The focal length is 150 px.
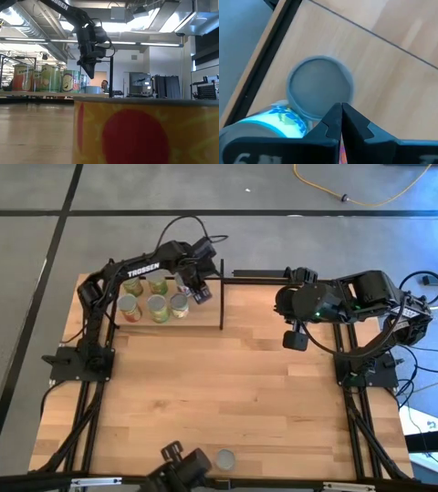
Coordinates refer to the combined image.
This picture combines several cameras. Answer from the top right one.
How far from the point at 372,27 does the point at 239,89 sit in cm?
20.8

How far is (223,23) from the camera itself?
1.005 m

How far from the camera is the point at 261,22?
1004 mm

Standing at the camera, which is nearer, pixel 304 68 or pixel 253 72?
pixel 304 68

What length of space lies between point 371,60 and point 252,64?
158 millimetres

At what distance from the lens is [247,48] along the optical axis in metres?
1.015

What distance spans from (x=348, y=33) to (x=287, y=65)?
8.1 centimetres

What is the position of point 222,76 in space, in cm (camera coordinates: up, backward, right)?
(4.1, -102.8, -74.9)

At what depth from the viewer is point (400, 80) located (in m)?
0.172

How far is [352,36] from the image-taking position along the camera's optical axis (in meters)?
0.170

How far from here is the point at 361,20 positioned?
21.3 cm

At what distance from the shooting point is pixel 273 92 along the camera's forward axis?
6.87 inches

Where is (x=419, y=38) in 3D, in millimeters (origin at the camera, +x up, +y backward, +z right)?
(63, -214, 131)

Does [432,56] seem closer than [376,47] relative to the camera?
No

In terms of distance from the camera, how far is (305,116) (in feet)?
0.459

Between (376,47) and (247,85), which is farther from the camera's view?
(247,85)

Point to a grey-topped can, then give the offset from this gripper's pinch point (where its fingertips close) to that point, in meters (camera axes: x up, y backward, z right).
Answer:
[318, 89], offset (0.014, -0.032, -0.019)

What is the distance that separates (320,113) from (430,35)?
19.7cm
